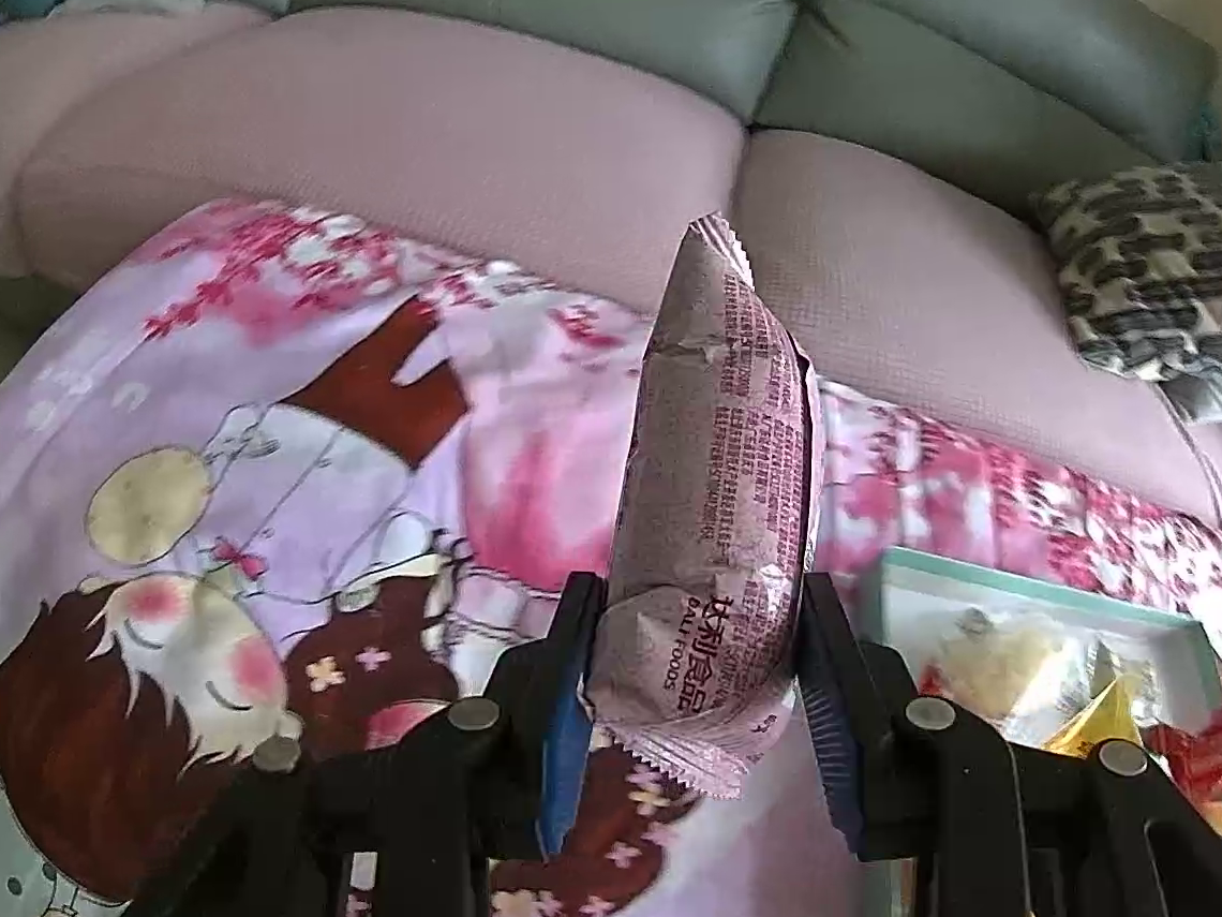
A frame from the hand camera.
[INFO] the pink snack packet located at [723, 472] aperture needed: 3.4 cm
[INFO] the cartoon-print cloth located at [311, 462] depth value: 25.8 cm
